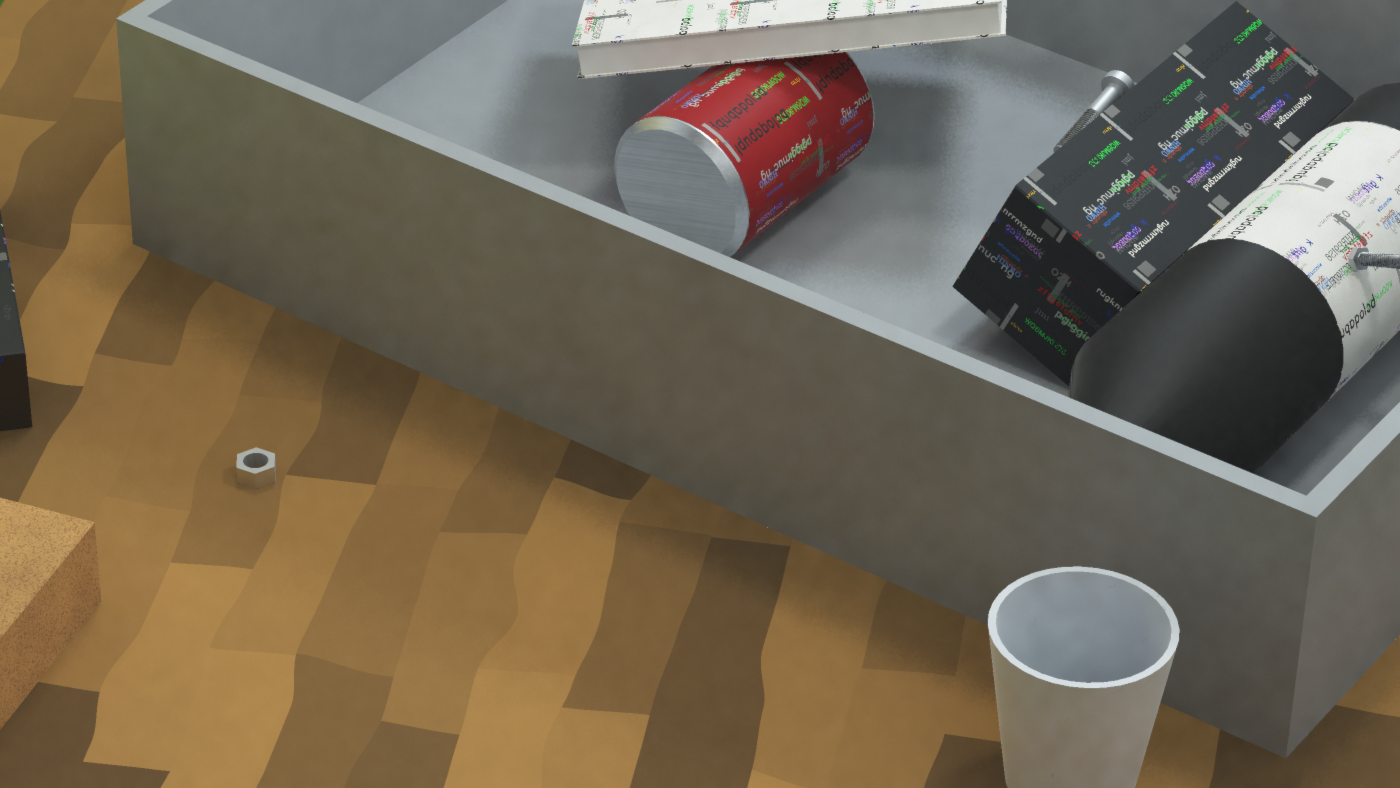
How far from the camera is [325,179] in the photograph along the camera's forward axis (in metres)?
1.876

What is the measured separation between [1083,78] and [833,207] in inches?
6.67

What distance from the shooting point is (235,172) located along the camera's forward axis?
190.9cm

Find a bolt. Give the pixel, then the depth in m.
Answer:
(1110, 96), 1.933 m

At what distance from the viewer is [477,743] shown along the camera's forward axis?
5.583ft

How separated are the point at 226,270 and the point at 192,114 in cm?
7.9

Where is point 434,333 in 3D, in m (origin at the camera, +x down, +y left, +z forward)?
(-0.026, 0.115, 1.882)

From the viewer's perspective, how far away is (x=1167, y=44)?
2074 millimetres

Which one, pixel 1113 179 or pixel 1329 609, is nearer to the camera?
pixel 1329 609

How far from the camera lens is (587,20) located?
1.990m

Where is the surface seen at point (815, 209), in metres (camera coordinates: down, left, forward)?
(-0.085, -0.053, 2.004)

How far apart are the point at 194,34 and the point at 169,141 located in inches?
2.07

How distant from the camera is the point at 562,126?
6.750ft

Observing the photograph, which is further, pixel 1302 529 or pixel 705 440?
pixel 705 440

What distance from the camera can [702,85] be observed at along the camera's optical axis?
1.954 metres

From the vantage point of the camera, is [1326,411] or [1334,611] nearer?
[1334,611]

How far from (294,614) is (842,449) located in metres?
0.233

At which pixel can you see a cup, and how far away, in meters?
[1078,676], 1.694 meters

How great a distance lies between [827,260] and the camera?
1.970m
